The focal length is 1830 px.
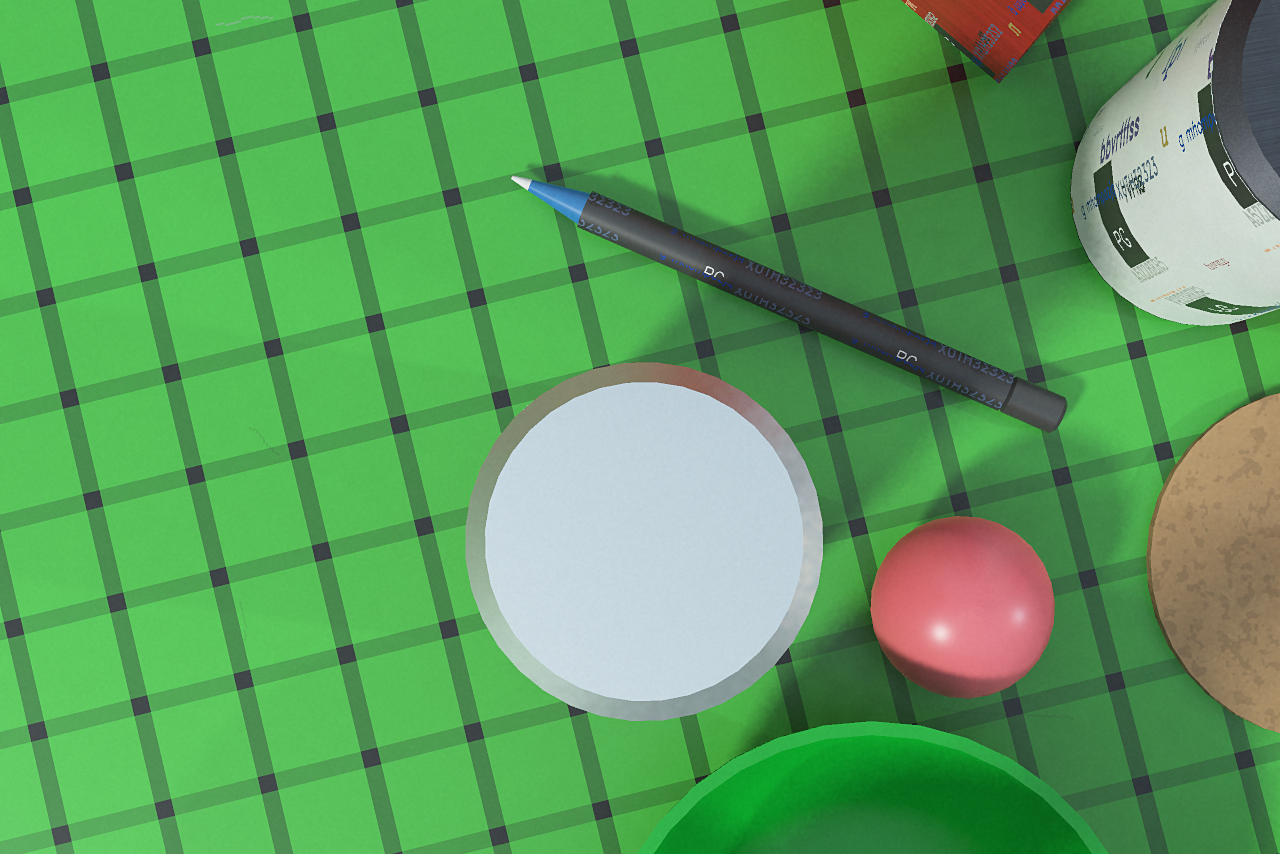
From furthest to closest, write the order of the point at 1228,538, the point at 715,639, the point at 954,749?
1. the point at 1228,538
2. the point at 954,749
3. the point at 715,639

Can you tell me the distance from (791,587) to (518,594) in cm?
5.0

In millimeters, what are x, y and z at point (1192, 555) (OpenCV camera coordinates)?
(136, 32, 450)

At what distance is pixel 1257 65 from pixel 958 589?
13.4 centimetres

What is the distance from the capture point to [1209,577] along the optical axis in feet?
1.476

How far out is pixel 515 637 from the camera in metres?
0.332

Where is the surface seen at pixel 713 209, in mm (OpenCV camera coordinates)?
(18, -55, 459)

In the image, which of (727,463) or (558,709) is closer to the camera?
(727,463)

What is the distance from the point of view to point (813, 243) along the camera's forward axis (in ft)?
1.505

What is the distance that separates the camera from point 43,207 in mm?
459

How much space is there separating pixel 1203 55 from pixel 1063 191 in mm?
110

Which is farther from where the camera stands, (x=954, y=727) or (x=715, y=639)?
(x=954, y=727)

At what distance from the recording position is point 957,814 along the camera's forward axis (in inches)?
17.20

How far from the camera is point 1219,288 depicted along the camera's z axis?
402 millimetres

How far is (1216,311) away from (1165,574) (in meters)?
0.068

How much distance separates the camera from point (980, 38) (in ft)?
1.452

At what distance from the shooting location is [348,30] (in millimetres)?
462
